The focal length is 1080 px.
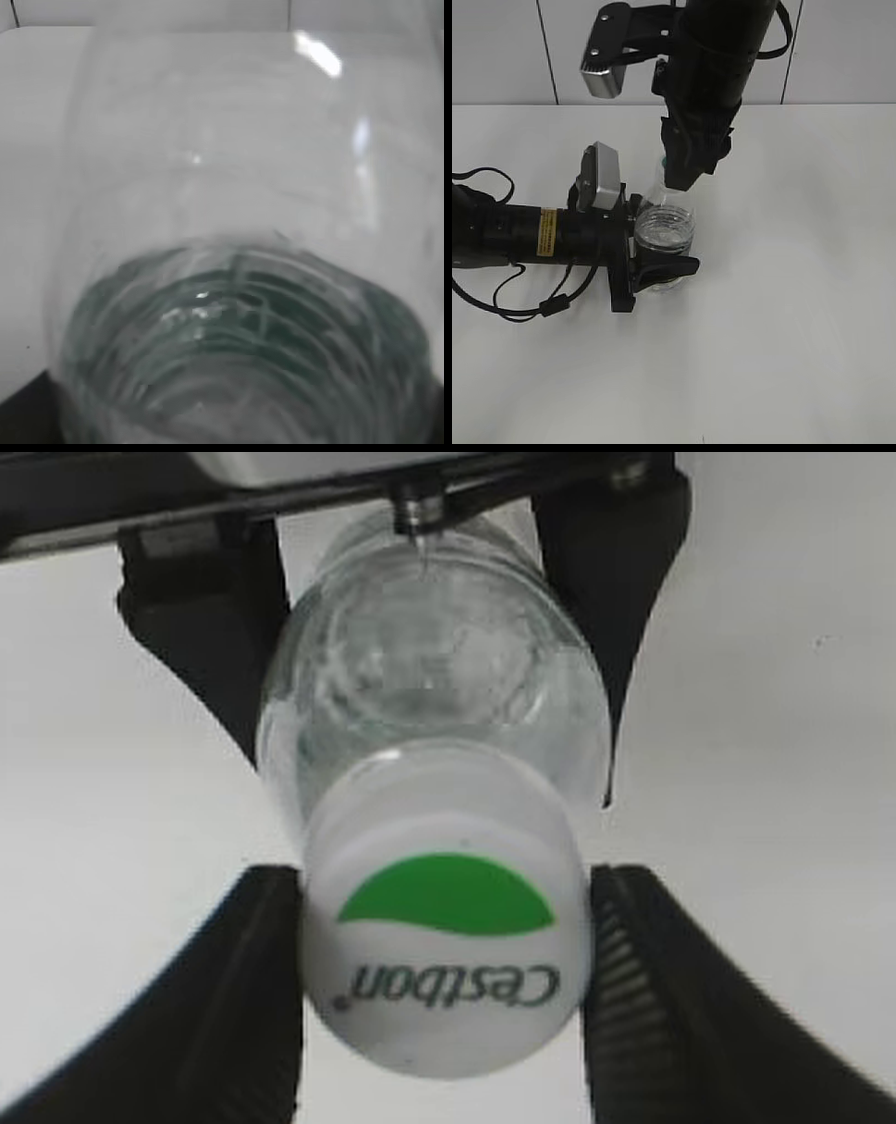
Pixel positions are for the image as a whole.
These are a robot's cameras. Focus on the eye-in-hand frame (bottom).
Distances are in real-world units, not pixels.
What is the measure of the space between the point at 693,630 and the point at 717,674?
14 mm

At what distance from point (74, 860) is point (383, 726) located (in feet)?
0.560

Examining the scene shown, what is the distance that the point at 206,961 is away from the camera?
3.78 inches

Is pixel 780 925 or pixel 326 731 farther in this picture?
pixel 780 925

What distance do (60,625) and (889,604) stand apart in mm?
218

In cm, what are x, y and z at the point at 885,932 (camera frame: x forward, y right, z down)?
(31.3, 12.5, 4.1)

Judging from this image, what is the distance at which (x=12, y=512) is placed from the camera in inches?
7.23

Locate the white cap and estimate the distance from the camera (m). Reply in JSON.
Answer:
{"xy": [443, 950], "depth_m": 0.111}

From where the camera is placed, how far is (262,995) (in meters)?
0.097

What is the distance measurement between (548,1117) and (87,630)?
192mm

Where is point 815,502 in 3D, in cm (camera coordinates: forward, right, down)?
(27.8, 9.5, -7.4)

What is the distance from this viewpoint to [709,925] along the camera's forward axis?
0.311m

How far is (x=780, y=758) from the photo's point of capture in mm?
297

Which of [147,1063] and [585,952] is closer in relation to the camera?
[147,1063]

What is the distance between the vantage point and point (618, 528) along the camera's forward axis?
0.616 feet

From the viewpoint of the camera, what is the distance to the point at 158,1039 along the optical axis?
3.34 inches

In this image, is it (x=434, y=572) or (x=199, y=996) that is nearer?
(x=199, y=996)

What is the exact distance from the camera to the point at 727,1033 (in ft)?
0.278
